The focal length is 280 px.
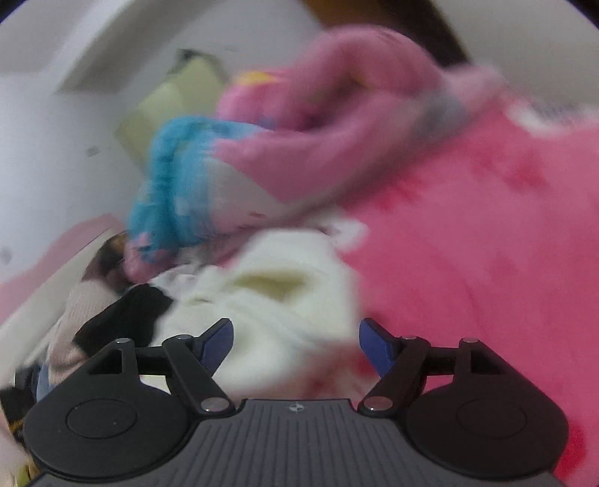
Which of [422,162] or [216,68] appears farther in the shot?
[216,68]

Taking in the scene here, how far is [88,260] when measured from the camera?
4.094ft

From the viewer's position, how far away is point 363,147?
44.6 cm

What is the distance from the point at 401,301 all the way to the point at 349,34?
1.565ft

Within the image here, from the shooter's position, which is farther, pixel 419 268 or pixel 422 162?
pixel 422 162

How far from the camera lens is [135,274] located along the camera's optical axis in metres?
1.041

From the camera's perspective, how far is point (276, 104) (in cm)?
55.4

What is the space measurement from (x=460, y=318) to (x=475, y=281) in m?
0.040

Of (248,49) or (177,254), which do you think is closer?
(177,254)

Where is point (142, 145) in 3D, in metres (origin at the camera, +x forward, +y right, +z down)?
(2.072, -1.404, -1.008)

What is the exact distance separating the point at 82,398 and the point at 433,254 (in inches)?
11.88

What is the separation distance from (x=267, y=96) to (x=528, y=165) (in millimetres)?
641

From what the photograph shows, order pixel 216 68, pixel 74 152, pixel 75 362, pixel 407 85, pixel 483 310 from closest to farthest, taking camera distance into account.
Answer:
pixel 483 310 → pixel 407 85 → pixel 75 362 → pixel 74 152 → pixel 216 68

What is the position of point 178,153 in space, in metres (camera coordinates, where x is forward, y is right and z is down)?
(0.754, -0.369, -0.319)

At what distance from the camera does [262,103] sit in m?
0.669

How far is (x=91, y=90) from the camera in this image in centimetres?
176.9

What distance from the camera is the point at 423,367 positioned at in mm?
74

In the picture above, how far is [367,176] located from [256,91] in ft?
1.358

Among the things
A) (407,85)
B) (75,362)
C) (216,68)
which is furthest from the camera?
(216,68)

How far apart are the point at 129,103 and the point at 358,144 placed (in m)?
2.998

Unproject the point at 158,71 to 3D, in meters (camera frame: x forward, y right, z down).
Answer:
(2.101, -1.426, -1.888)

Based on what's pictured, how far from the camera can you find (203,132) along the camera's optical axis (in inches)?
25.22

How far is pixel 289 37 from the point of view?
75.52 inches
